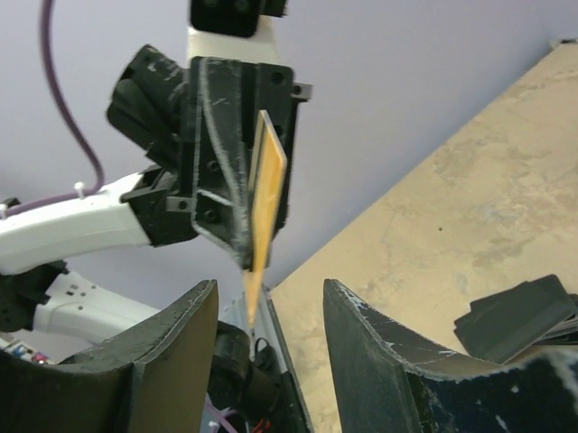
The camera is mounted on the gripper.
Q: farther from camera: the spot at <328, 46> than the spot at <40, 244>? Write 1 for yes and 0 for no.
A: 1
Q: farther from camera: the spot at <418, 70> than the spot at <221, 225>? Write 1 for yes and 0 for no.
A: 1
Q: farther from camera: the spot at <218, 109> than the spot at <387, 292>? Write 1 for yes and 0 for no.
A: 0
Q: Length of the straight line joining the spot at <328, 46> and the spot at <221, 225>?
A: 55.3 centimetres
Q: At what distance from the camera does the spot at <36, 138> appear?
A: 62.4 centimetres
Q: dist the spot at <36, 138> to the spot at <387, 292>?
A: 60.7 centimetres
